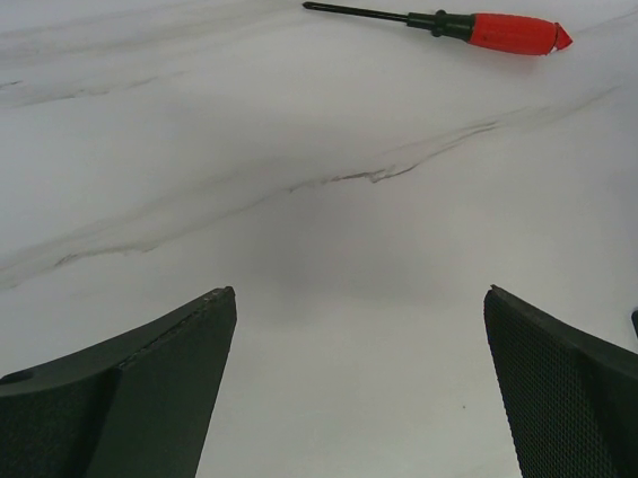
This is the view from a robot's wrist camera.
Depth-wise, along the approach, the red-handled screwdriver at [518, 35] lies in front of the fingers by 20.2 cm.
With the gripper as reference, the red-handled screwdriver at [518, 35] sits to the right.
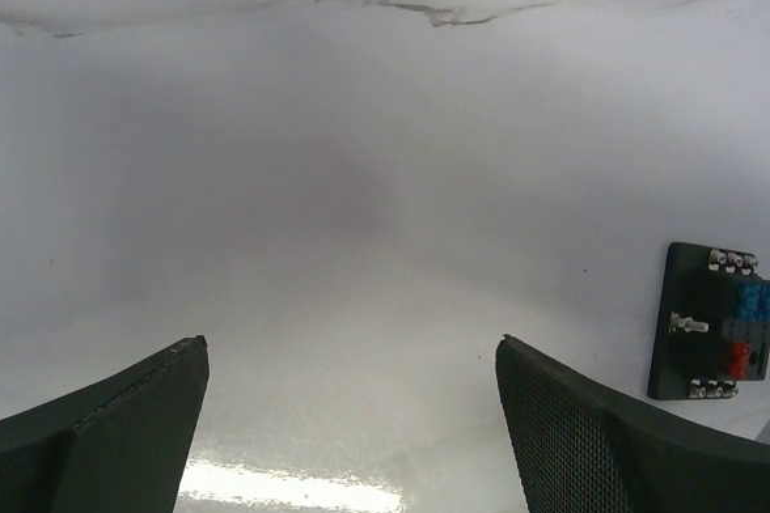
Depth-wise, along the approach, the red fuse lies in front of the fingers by 5.5 cm.
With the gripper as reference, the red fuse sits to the right.
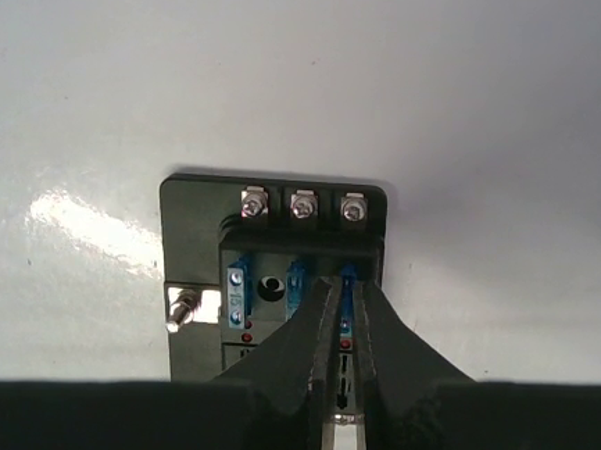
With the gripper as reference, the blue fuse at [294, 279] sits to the left.
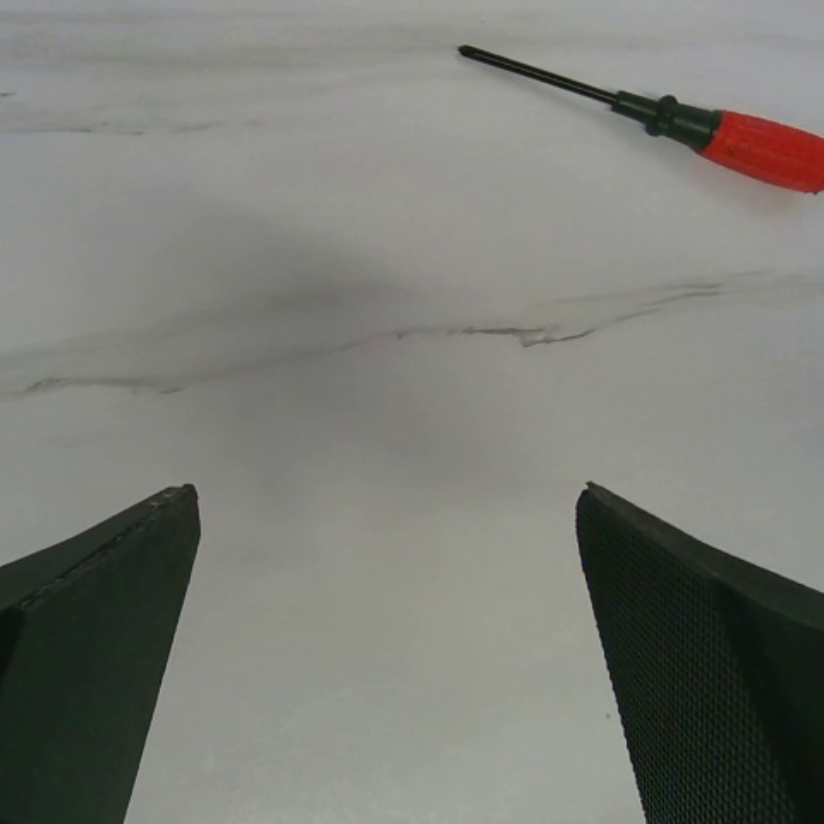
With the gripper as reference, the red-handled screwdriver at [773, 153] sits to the right.
